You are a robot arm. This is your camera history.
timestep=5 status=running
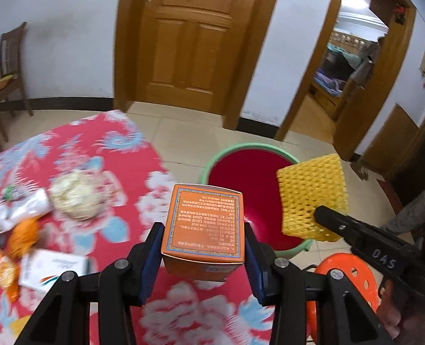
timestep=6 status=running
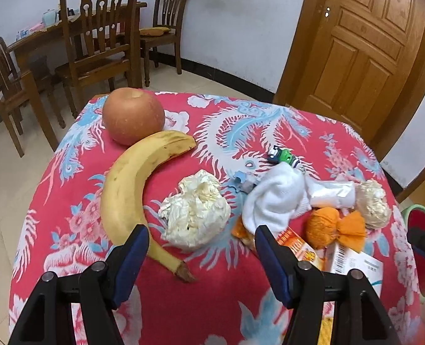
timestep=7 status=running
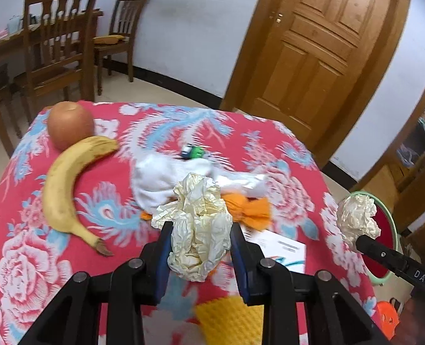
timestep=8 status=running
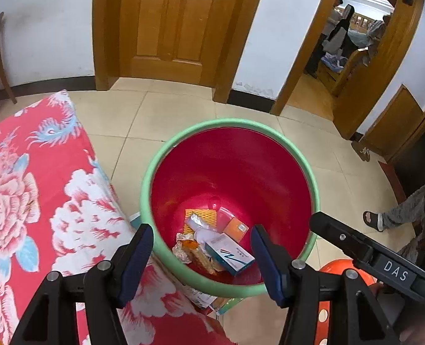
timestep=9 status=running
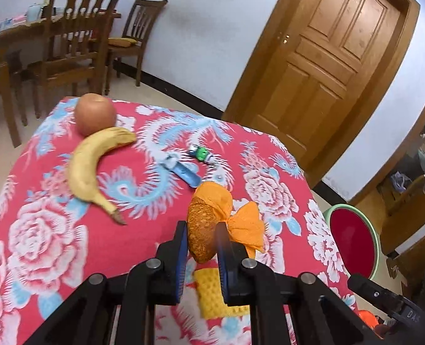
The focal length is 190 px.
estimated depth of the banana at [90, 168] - 7.7 inches
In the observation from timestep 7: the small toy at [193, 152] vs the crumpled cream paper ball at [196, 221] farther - The small toy
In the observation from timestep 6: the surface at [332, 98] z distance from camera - 48.3 inches
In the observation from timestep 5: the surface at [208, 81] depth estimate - 55.7 inches
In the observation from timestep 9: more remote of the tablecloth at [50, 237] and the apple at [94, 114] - The apple
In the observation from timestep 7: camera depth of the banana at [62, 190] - 6.0 inches
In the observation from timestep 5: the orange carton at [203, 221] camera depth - 4.1 inches
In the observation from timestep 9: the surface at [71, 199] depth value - 7.3 inches
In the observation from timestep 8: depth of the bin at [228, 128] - 11.4 inches
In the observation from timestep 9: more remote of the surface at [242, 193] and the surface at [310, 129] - The surface at [310, 129]
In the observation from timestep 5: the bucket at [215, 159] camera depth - 14.2 inches
